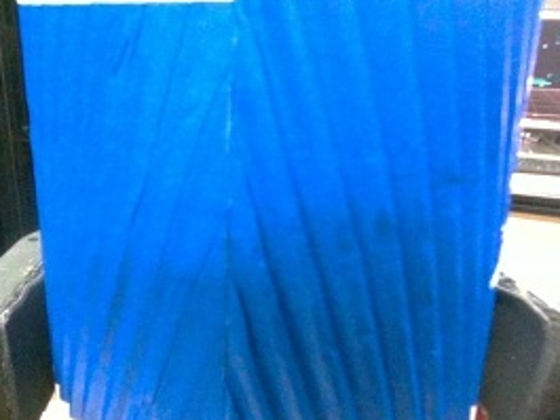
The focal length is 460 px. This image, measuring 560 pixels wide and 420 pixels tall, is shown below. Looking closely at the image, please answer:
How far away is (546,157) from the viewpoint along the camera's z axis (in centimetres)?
153.5

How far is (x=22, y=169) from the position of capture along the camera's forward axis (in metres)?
1.161

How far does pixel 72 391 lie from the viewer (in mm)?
61

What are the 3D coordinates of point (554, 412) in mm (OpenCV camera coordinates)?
(40, 30, 74)

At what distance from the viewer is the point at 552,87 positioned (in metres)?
1.565

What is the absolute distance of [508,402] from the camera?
0.252 feet

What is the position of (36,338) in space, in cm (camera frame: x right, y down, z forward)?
(-3.9, 2.1, 6.9)

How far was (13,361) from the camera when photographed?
0.063 m

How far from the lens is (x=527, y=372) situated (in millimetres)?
74

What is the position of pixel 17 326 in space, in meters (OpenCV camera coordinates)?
(-0.039, 0.017, 0.063)

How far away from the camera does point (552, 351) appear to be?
0.071 meters

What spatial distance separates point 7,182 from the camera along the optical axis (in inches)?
45.51
